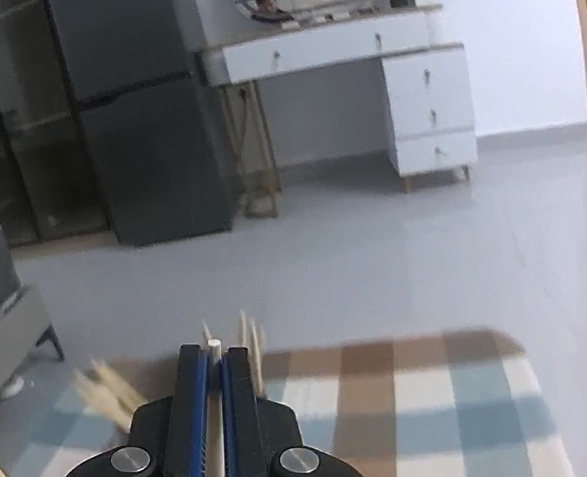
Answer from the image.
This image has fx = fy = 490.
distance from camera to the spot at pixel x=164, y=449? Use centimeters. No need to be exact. ~8 cm
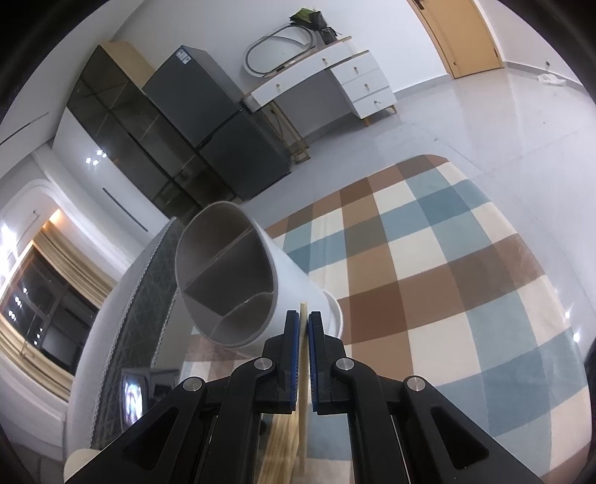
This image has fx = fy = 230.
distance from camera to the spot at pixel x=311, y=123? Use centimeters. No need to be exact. ~191 cm
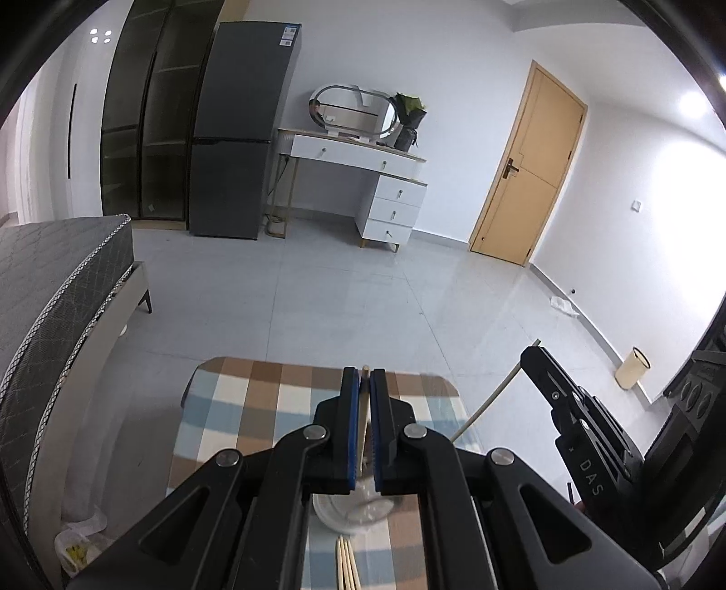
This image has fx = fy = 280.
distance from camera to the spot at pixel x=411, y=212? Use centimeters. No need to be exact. ~181 cm
